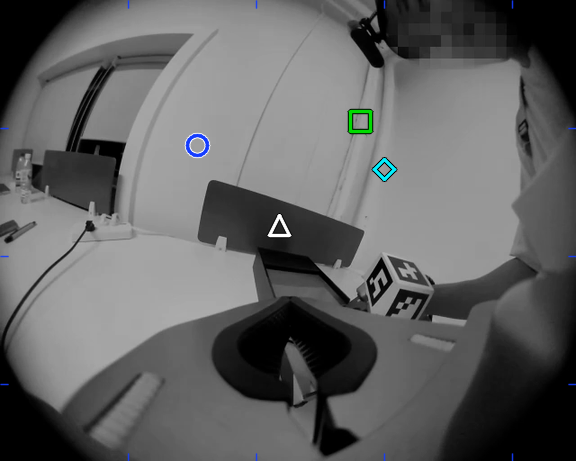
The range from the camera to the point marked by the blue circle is 46 cm.
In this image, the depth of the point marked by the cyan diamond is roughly 80 cm.
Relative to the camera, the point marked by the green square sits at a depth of 62 cm.
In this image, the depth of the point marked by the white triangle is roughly 55 cm.
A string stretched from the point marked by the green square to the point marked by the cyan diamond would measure 38 cm.
